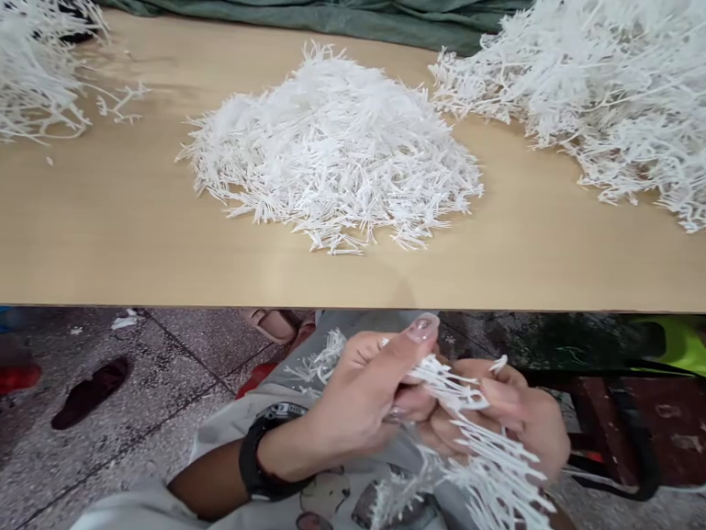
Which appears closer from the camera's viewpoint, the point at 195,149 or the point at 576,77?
the point at 195,149

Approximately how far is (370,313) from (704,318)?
1349mm

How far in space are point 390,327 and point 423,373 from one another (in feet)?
0.809

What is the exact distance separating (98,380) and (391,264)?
1.060 metres

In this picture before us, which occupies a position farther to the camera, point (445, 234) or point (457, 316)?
point (457, 316)

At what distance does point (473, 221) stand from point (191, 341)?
3.249ft

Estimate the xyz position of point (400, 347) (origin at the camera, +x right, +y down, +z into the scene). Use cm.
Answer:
(2.3, 5.2, 14.0)

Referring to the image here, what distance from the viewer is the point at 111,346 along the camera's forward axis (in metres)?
0.892

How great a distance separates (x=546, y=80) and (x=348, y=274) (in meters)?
0.364

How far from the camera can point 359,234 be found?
28.0cm

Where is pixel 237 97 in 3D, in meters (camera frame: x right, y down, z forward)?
(-0.120, -0.230, 0.293)

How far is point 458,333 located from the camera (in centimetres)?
105.9

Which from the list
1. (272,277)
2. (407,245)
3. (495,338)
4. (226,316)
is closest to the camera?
(272,277)

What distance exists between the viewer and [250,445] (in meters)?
0.194

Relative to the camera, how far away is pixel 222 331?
3.137 ft

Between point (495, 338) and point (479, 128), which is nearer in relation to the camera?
point (479, 128)

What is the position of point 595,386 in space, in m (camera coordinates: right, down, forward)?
(0.417, 0.276, 0.520)

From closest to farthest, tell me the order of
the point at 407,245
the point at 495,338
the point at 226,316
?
the point at 407,245, the point at 226,316, the point at 495,338

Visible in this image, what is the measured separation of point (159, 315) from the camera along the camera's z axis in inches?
37.99

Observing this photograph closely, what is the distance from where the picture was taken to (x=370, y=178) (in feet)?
0.855

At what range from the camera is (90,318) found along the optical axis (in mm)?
931

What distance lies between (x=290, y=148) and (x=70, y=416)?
44.99 inches

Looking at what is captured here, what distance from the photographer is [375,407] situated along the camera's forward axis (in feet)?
0.449
